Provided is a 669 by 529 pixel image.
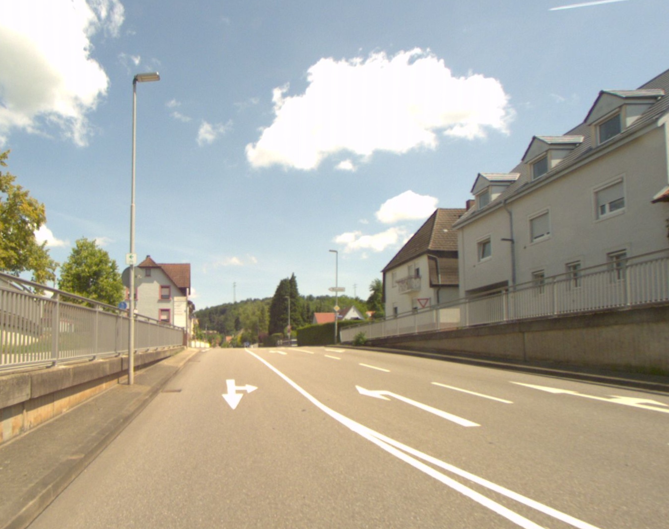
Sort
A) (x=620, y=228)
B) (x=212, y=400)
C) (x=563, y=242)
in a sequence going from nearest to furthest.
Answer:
(x=212, y=400) < (x=620, y=228) < (x=563, y=242)

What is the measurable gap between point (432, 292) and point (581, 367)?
2229 cm

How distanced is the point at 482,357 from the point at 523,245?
10760mm

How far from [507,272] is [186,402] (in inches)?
916

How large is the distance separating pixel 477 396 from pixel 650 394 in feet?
10.6

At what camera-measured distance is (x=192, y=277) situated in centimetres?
5785

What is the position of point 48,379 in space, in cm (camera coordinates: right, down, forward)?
(-441, 172, 603)

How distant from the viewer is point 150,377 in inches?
516

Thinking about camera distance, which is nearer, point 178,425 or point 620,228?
point 178,425

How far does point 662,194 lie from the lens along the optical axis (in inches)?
818

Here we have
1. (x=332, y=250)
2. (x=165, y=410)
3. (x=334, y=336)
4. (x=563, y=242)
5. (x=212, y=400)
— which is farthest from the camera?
(x=334, y=336)

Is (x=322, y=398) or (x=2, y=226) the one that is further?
(x=2, y=226)

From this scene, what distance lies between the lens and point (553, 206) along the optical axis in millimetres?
26220

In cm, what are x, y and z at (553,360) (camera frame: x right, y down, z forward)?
(623, 299, 1548)

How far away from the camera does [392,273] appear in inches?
1726

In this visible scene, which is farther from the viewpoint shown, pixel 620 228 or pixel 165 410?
pixel 620 228

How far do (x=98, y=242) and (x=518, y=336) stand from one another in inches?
1185

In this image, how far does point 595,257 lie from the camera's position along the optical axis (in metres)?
23.5

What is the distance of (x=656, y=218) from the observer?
834 inches

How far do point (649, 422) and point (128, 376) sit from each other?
396 inches

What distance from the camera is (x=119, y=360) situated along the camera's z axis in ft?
35.7

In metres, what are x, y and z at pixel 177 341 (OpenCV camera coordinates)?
(-9.43, 4.46, 25.42)

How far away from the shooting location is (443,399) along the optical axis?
10.3 metres
